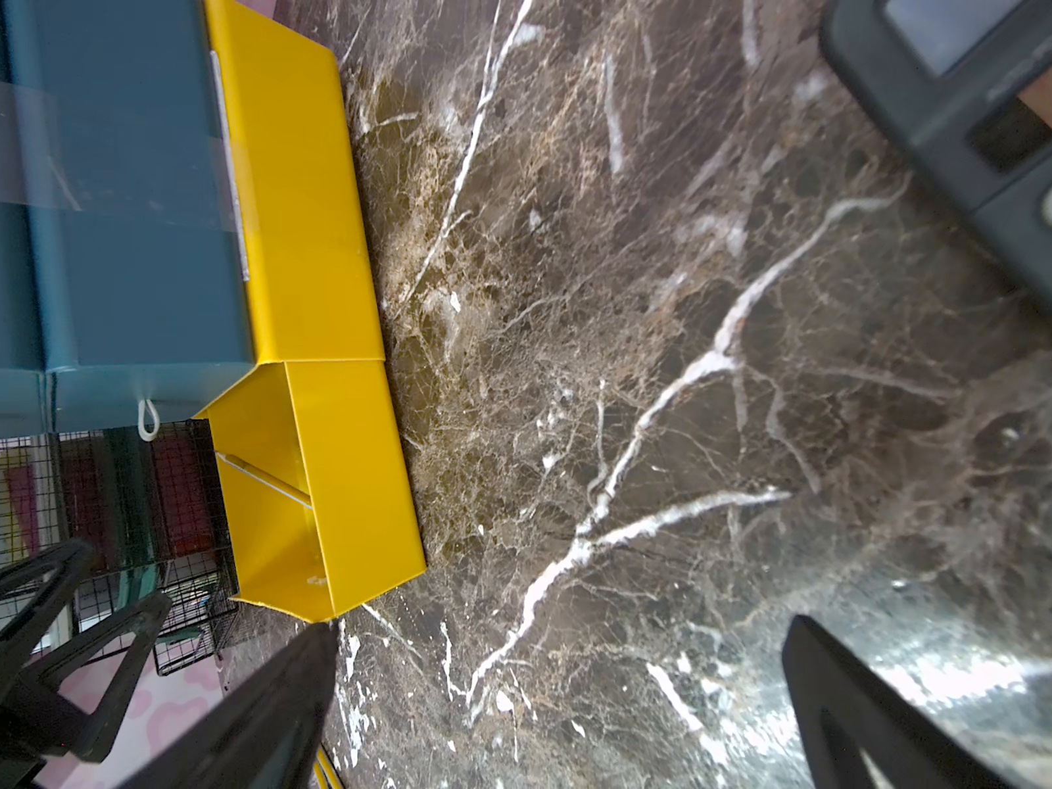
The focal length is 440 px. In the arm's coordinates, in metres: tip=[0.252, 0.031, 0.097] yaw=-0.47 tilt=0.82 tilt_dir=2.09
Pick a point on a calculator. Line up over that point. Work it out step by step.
Calculator: at (1026, 100)
Spot straight below the gripper: (714, 536)
Gap right in the image ≈ 0.071 m
Gap up in the image ≈ 0.106 m
Image right, in the arm's axes = (cos(yaw), sin(yaw)) = (cos(-0.47), sin(-0.47)) = (0.892, -0.453)
Image up, in the arm's axes = (-sin(yaw), cos(yaw)) = (0.453, 0.892)
Move = gap right × image right + gap up × image up = 0.071 × (0.892, -0.453) + 0.106 × (0.453, 0.892) = (0.111, 0.062) m
Target = tip + move = (0.252, 0.031) + (0.111, 0.062) = (0.363, 0.093) m
Distance to move = √(0.111² + 0.062²) = 0.127 m
Already lined up (within 0.02 m)? 0.127 ≥ 0.02, so no
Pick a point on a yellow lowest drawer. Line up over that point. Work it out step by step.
Yellow lowest drawer: at (312, 469)
Spot straight below the gripper: (714, 536)
Gap right in the image ≈ -0.195 m
Gap up in the image ≈ 0.003 m
Image right, in the arm's axes = (cos(yaw), sin(yaw)) = (cos(-0.47), sin(-0.47)) = (0.892, -0.453)
Image up, in the arm's axes = (-sin(yaw), cos(yaw)) = (0.453, 0.892)
Move = gap right × image right + gap up × image up = -0.195 × (0.892, -0.453) + 0.003 × (0.453, 0.892) = (-0.173, 0.091) m
Target = tip + move = (0.252, 0.031) + (-0.173, 0.091) = (0.079, 0.122) m
Distance to move = √((-0.173)² + 0.091²) = 0.195 m
Already lined up (within 0.02 m)? 0.195 ≥ 0.02, so no
